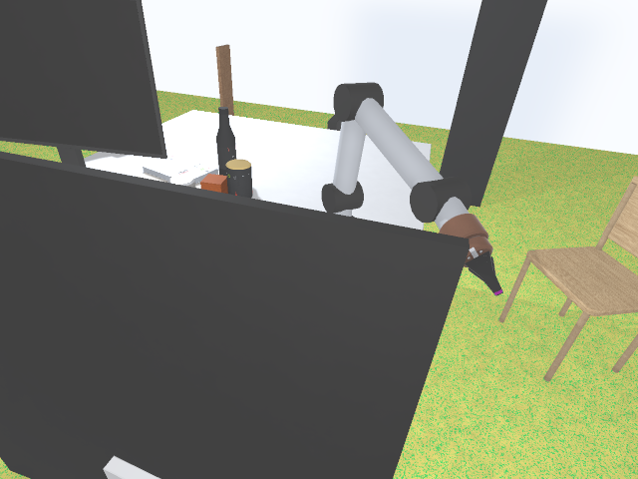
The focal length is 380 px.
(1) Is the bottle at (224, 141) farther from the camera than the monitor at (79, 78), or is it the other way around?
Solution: As for the bottle at (224, 141) and the monitor at (79, 78), the farther away is the bottle.
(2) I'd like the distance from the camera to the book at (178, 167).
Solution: The distance between the camera and the book at (178, 167) comes out to 129.7cm.
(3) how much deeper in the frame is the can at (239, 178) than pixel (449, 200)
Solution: In this image, the can at (239, 178) is behind pixel (449, 200) by roughly 42.6cm.
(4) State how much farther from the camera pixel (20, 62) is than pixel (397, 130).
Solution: Along the optical axis, pixel (20, 62) is offset behind pixel (397, 130) by 20.2cm.
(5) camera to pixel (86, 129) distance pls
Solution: The distance between the lens and pixel (86, 129) is 104.6cm.
